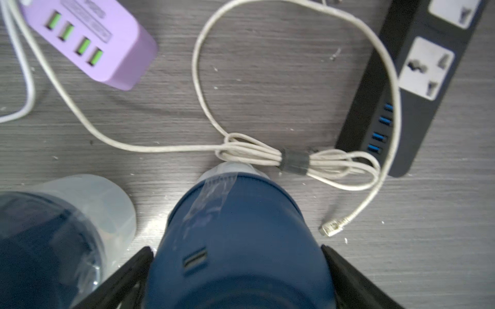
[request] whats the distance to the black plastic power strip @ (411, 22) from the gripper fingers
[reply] 7.5 inches
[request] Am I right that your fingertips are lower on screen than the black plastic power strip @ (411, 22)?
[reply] yes
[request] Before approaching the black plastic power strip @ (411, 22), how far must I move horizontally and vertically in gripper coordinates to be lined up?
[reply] right: 4.9 inches, up: 4.4 inches
